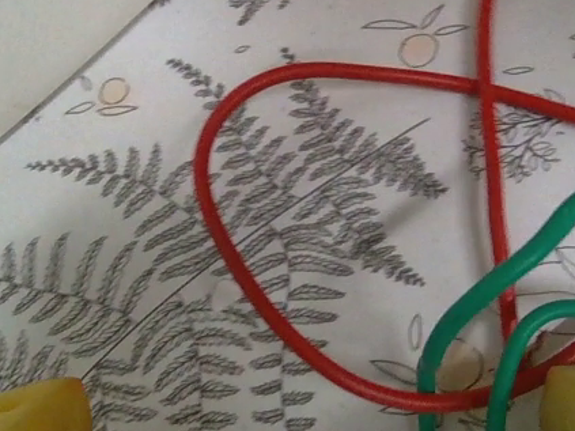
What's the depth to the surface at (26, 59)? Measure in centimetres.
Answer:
Close to 11.2 centimetres.
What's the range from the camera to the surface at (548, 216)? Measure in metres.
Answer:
Maybe 0.102 metres.
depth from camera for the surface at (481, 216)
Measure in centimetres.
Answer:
10.5 centimetres.
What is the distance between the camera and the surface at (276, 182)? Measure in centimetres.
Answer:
The depth is 11.6 centimetres.
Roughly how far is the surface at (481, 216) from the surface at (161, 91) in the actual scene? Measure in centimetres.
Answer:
They're about 7.9 centimetres apart.
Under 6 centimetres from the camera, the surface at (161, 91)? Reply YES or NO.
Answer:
NO
